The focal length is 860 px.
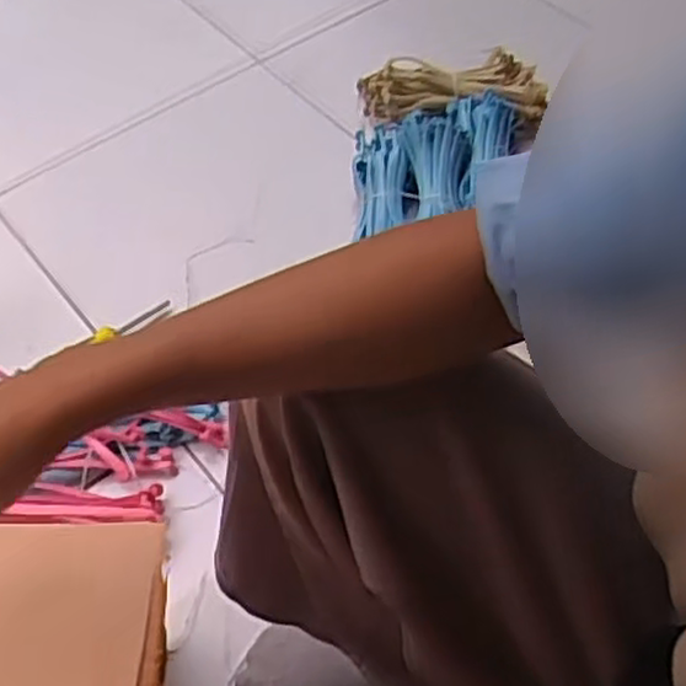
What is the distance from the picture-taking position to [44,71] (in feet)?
3.99

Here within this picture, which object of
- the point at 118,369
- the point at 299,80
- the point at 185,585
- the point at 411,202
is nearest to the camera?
the point at 118,369

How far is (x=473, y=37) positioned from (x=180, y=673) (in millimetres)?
1004

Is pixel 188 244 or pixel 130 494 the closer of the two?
pixel 130 494

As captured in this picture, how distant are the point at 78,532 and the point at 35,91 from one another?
2.987 ft

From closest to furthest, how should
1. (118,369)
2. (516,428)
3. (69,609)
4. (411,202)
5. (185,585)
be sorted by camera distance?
(118,369) < (516,428) < (69,609) < (185,585) < (411,202)

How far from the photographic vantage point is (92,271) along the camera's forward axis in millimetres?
1036

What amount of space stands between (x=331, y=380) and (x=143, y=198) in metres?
0.71

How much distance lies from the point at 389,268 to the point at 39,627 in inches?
11.40

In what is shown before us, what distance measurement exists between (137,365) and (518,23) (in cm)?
114.3

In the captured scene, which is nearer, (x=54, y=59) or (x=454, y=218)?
(x=454, y=218)

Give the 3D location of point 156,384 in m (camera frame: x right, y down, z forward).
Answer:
(-0.078, 0.017, 0.358)

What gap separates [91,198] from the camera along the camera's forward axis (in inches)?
39.42

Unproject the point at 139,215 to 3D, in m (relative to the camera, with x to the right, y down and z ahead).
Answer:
(-0.242, -0.152, 1.017)

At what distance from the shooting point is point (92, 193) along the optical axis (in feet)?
3.28

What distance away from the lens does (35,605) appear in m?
0.48

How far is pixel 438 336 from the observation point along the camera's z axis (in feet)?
1.21

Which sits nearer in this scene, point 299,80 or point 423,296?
point 423,296

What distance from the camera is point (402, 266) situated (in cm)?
36.4

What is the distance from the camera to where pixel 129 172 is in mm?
1001

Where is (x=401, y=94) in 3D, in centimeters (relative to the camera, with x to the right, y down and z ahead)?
(6.8, -29.1, 99.7)

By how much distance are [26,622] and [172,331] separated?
0.22 m

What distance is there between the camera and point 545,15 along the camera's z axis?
52.78 inches
